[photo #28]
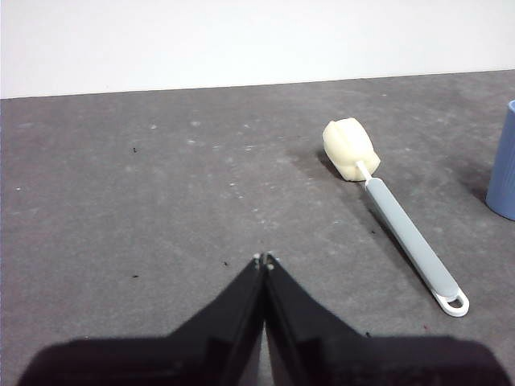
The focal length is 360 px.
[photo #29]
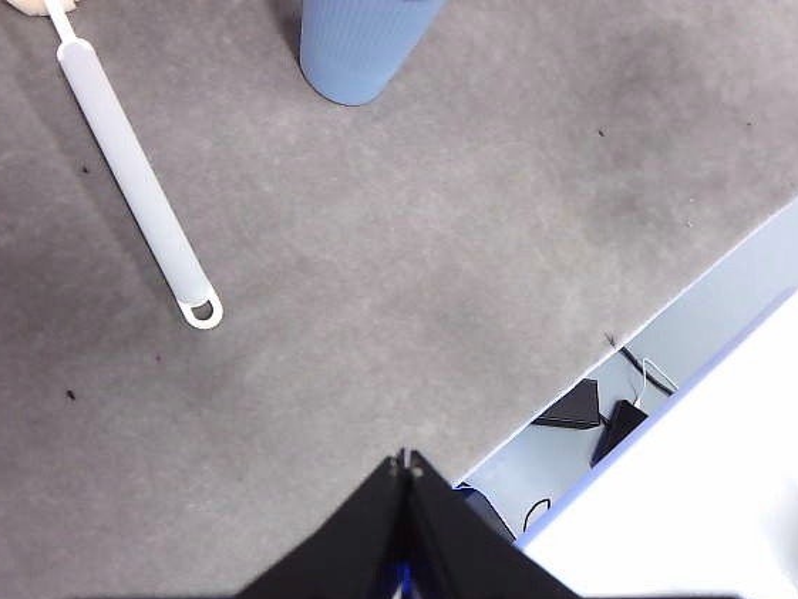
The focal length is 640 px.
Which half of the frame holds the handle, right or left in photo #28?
right
